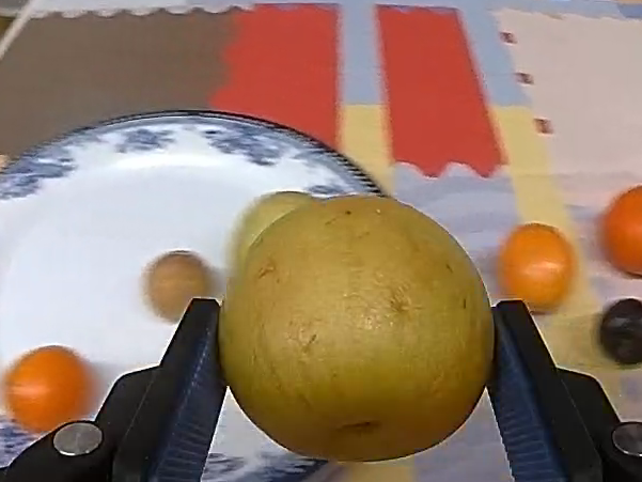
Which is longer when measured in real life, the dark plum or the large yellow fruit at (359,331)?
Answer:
large yellow fruit
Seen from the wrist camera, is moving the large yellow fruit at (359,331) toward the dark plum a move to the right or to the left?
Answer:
right
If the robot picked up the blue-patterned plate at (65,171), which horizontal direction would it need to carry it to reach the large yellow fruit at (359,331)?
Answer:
right
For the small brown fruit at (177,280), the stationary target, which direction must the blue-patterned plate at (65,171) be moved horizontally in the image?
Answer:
right
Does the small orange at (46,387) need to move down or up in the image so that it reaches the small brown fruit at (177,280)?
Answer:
up
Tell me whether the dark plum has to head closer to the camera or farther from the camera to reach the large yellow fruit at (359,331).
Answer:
closer
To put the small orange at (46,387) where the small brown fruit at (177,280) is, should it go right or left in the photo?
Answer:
right
